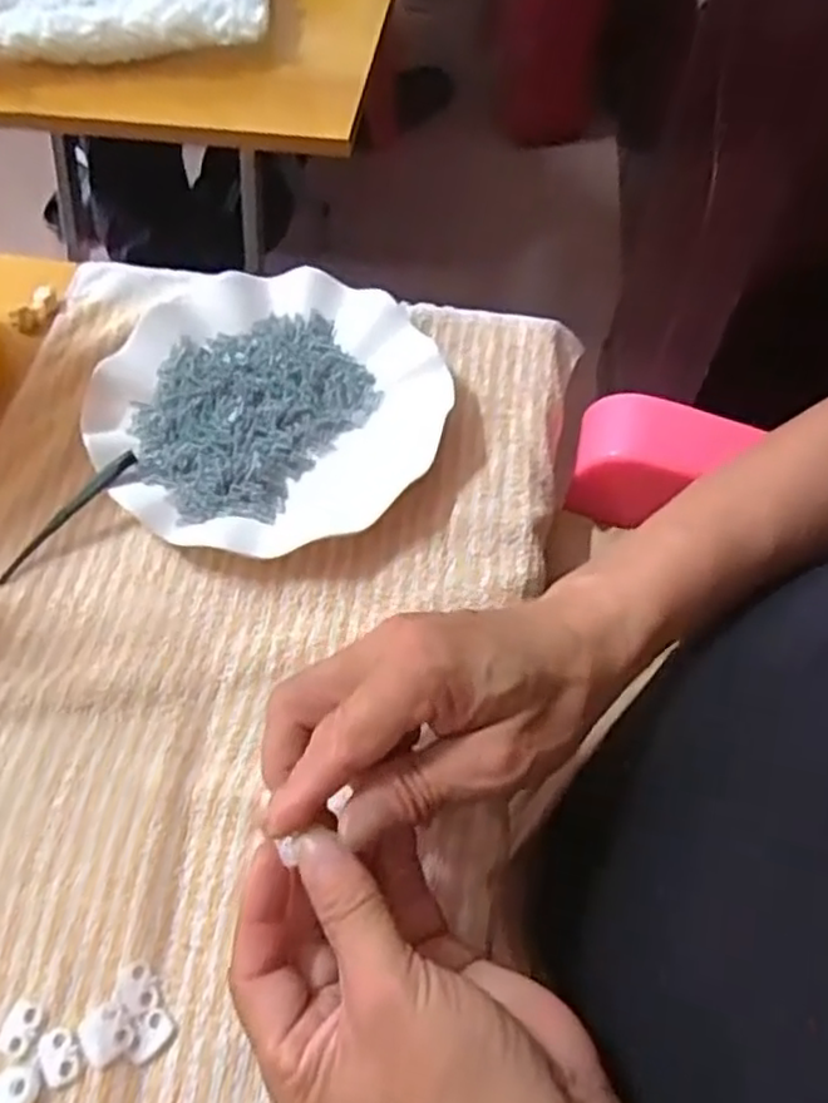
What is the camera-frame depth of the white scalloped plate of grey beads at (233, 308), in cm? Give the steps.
Edge pixels: (81, 405), (455, 402)
Actual span across the line of sight ≈ 20.1 cm
Apparent span = sqrt((455 - 81)^2 + (405 - 402)^2) = 374 px
Focal length ≈ 820 px
Depth = focal length * actual span / apparent span = 820 * 20.1 / 374 = 44.1 cm
